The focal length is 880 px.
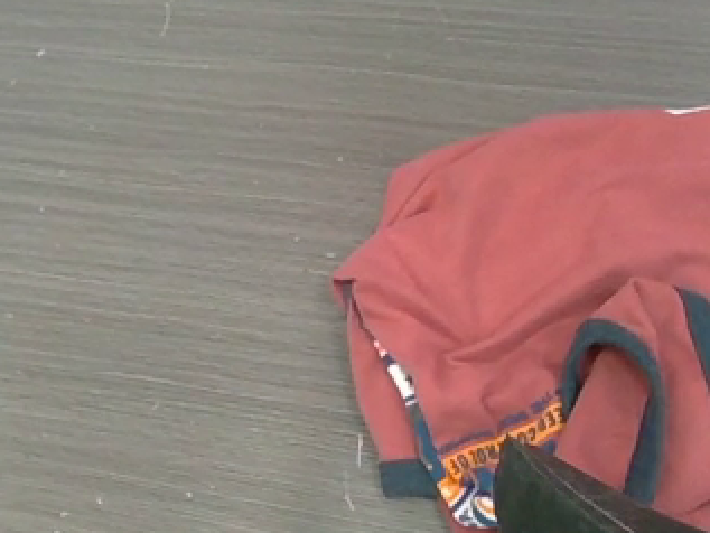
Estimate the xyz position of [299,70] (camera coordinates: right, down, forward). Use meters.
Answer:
(-0.035, -0.118, 0.547)

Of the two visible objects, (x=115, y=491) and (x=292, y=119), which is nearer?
(x=115, y=491)

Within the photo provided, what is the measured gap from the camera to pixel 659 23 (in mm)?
554

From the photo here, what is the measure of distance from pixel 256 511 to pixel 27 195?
9.33 inches

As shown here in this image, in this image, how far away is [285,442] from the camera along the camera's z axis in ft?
1.39

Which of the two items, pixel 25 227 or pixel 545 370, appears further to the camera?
pixel 25 227

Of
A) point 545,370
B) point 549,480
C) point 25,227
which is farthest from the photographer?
point 25,227

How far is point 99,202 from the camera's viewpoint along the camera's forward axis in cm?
50.2

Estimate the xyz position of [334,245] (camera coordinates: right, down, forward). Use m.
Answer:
(-0.012, -0.011, 0.482)

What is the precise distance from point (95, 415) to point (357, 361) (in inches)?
5.40

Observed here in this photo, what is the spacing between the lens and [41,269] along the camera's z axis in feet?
1.57

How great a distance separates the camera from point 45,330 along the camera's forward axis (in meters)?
0.46

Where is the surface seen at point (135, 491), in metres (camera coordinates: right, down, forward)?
(-0.107, 0.110, 0.413)

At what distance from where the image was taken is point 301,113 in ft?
1.74

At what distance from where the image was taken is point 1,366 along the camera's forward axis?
44.9 cm

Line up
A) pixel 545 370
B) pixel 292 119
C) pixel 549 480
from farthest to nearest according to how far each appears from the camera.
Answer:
pixel 292 119 > pixel 545 370 > pixel 549 480

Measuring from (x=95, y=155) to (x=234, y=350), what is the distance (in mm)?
159

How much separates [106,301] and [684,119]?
0.32 metres

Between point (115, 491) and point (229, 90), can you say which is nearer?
point (115, 491)

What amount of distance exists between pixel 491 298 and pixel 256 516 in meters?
0.15

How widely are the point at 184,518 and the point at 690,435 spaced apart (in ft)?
0.74

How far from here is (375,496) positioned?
41.0cm

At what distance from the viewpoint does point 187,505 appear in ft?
1.34
